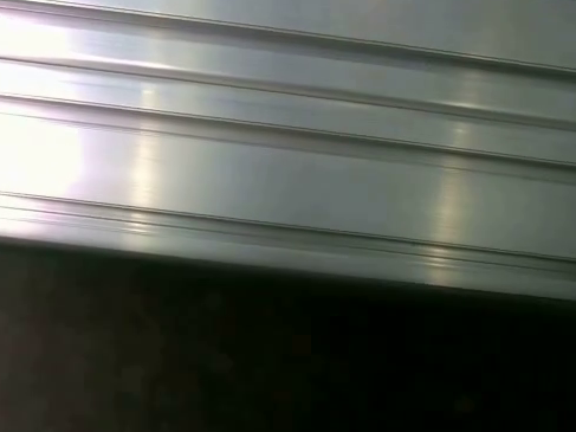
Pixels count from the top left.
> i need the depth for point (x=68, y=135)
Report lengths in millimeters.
201
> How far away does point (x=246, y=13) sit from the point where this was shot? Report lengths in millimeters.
201
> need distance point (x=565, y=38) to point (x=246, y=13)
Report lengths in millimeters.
137
